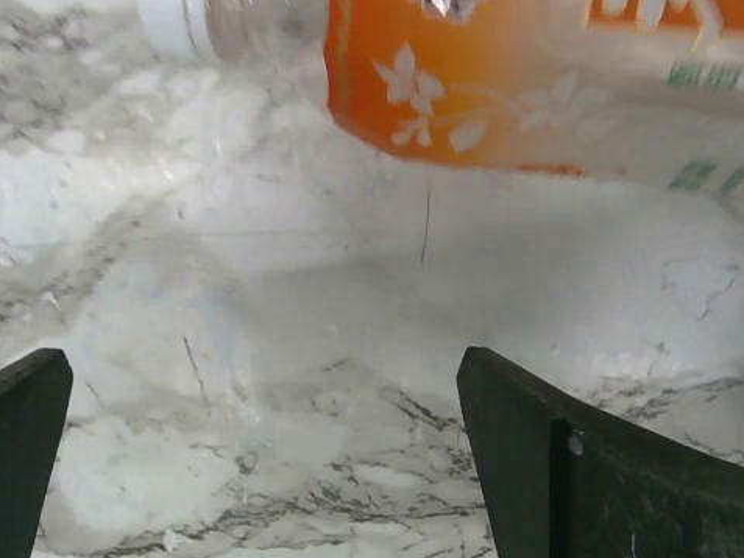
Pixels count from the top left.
The bottle seen at (668, 42) — how far ahead of the fingertips along the approach axis?
Approx. 1.3 cm.
Where does the bottle seen at (668, 42) sit, left or right, with respect to the gripper?
Right.
